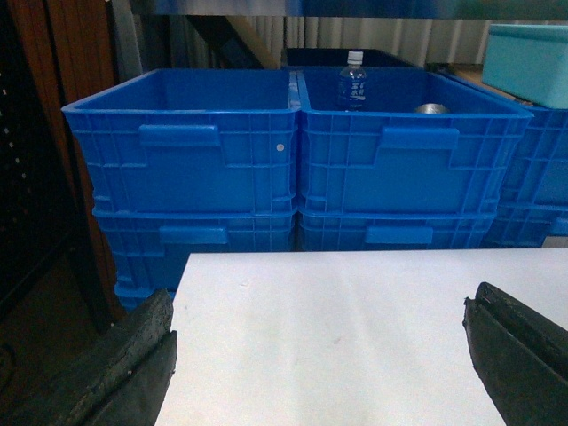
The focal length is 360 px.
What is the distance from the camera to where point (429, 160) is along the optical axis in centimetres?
50.5

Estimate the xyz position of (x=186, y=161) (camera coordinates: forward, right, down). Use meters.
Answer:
(0.490, -0.144, -0.081)

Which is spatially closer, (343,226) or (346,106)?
(343,226)

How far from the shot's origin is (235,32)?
1.183m

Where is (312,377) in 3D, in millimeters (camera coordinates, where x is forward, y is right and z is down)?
(362, 20, 159)

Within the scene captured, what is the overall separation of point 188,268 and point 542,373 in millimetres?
481

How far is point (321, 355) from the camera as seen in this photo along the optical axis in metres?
0.386

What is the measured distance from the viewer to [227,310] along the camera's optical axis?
0.444 m

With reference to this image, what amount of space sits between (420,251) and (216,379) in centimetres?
35.6

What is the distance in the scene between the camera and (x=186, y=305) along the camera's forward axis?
1.475 ft

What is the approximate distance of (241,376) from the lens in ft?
1.185

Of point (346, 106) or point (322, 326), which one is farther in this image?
point (346, 106)

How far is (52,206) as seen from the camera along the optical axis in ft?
2.871

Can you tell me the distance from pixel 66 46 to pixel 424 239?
2.736 ft

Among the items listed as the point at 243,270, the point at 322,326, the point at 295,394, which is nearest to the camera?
the point at 295,394

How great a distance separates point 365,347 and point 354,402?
0.231ft

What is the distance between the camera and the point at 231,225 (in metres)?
0.545

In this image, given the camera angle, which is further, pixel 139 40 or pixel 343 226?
pixel 139 40

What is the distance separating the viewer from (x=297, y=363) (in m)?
0.376

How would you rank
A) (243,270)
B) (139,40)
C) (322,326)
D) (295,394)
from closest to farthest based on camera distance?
1. (295,394)
2. (322,326)
3. (243,270)
4. (139,40)

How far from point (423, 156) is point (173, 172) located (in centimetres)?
34.9

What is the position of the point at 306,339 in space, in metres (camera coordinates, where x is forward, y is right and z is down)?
(0.405, 0.016, 0.134)

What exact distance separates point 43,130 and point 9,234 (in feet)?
0.830
